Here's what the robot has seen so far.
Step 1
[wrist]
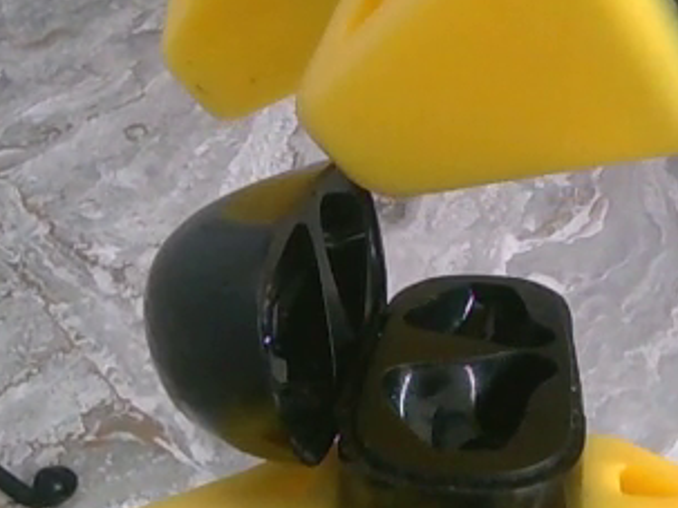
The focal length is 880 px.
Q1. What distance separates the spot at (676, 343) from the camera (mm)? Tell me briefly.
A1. Its depth is about 468mm.

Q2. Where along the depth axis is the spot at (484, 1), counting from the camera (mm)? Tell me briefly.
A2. That's 73mm.

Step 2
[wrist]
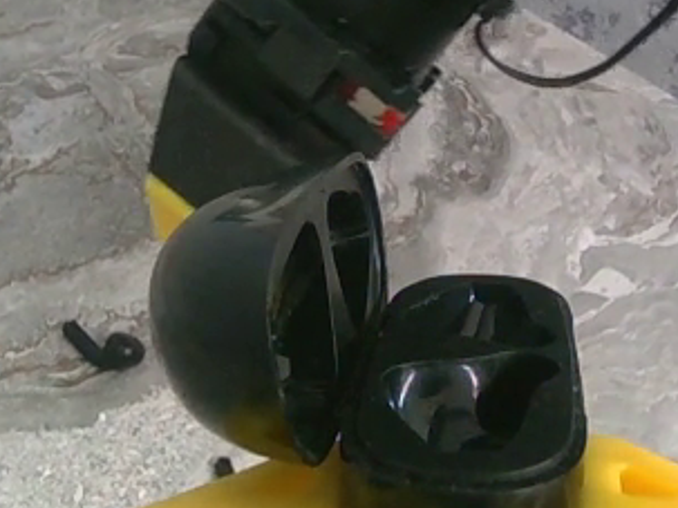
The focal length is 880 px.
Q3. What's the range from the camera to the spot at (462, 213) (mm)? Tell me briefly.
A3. Maybe 468mm.

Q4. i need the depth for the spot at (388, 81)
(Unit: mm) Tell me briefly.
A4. Approximately 244mm.

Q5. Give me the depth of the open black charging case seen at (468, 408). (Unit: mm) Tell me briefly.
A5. I'd say 80mm.

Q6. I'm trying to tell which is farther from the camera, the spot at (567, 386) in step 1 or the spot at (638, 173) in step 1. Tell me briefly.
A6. Probably the spot at (638, 173) in step 1.

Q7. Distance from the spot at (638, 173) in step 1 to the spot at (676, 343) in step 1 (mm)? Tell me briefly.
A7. Around 140mm, point to point.

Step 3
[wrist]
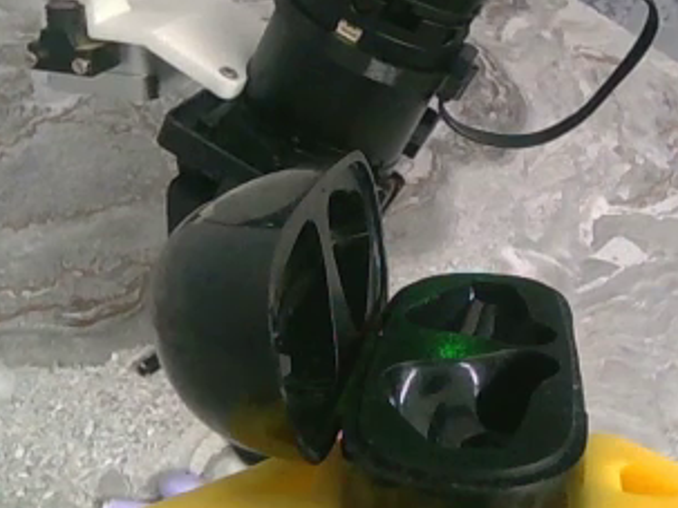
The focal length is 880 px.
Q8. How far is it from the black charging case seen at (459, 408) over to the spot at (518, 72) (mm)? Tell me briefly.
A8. The distance is about 495mm.

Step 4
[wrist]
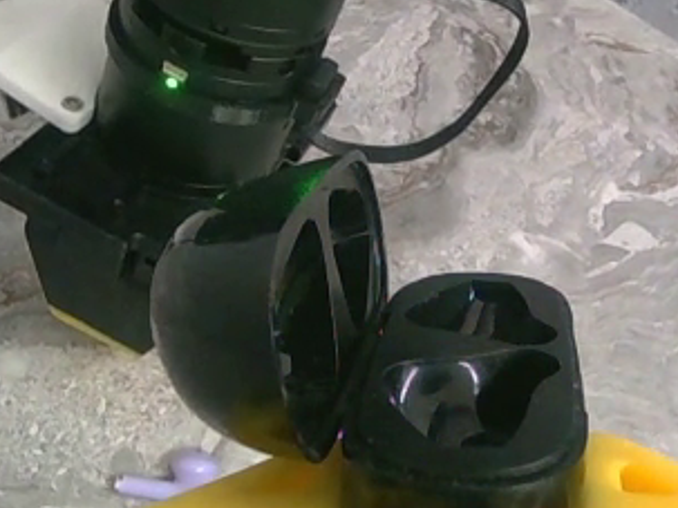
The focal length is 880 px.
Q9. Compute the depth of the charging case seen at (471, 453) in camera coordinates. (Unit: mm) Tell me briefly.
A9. 68mm, roughly.

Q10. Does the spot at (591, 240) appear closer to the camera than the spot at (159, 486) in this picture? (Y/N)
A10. N

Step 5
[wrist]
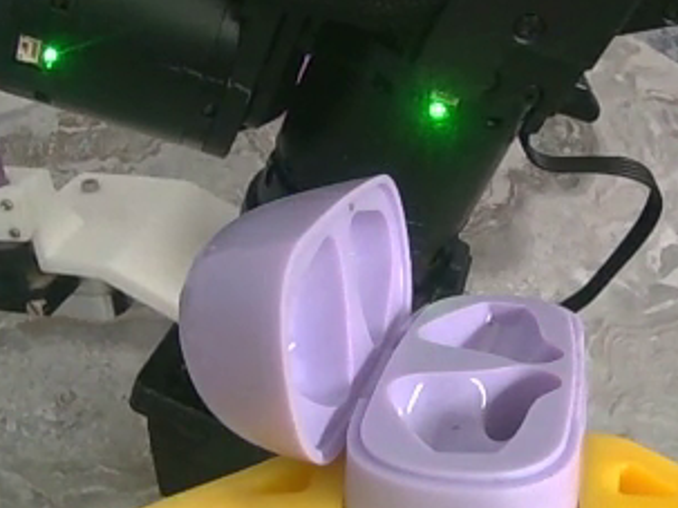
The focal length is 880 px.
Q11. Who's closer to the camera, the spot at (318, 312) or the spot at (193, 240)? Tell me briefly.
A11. The spot at (318, 312).

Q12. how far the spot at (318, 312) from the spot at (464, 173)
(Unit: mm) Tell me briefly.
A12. About 135mm, straight-line.

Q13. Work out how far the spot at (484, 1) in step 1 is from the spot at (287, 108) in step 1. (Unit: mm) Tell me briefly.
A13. Just about 464mm.

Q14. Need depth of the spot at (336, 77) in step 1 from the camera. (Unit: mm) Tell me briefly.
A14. Approximately 83mm.

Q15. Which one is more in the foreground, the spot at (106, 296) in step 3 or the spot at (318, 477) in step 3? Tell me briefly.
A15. The closer one is the spot at (318, 477) in step 3.

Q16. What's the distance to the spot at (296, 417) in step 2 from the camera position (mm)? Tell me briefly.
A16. Its depth is about 73mm.

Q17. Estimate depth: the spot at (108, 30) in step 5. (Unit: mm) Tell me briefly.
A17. About 191mm from the camera.

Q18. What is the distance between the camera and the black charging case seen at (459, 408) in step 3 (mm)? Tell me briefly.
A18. 77mm or so.

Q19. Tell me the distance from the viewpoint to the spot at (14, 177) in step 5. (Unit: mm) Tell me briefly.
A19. It's about 256mm away.

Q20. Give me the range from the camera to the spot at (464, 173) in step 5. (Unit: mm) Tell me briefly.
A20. That's 212mm.

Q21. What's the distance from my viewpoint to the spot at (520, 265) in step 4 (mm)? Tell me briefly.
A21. 426mm.

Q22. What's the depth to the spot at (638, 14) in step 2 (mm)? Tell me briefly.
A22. Its depth is about 678mm.

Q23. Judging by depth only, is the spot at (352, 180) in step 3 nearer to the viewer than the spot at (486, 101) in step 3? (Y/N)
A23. Y

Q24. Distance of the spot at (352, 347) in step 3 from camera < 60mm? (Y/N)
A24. N

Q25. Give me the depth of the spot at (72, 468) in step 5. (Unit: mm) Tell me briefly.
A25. Depth: 332mm.

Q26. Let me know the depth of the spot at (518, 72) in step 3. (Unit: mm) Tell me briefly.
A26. Depth: 544mm.

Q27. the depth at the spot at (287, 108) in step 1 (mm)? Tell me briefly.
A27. Close to 530mm.

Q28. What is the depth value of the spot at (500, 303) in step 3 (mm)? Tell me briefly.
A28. Roughly 88mm.

